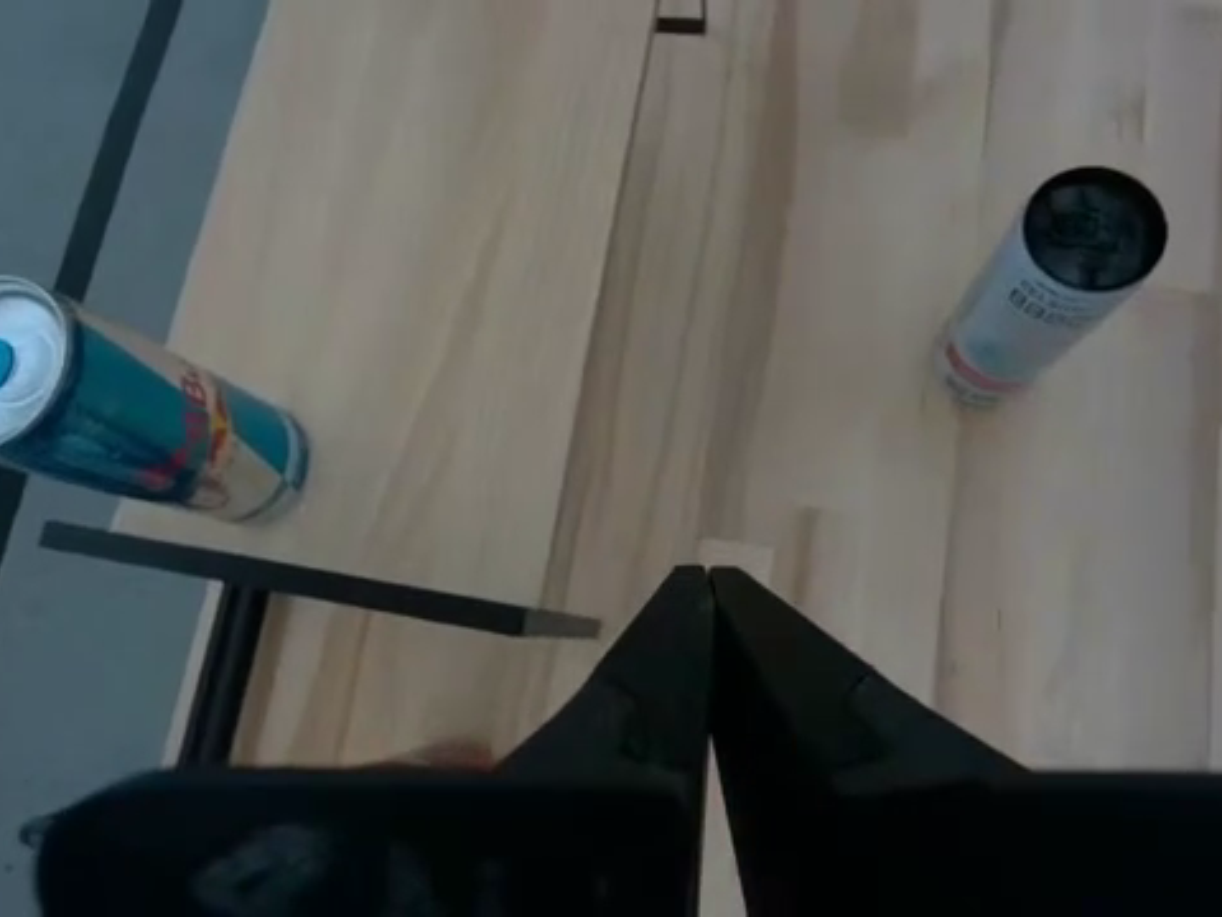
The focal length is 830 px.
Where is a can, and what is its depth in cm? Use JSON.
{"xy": [42, 393], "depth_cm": 22.3}
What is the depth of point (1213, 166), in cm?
48.6
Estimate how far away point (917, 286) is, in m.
0.491
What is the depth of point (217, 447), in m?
0.289
